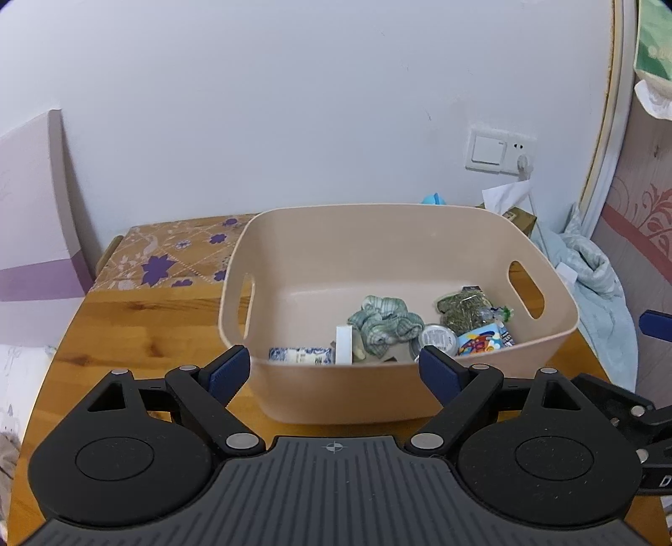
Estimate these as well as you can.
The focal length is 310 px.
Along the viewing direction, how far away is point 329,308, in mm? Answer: Roughly 374 millimetres from the viewpoint.
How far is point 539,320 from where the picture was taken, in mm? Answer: Its depth is about 263 millimetres.
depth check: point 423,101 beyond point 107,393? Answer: yep
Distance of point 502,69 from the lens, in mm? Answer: Maybe 426 millimetres.
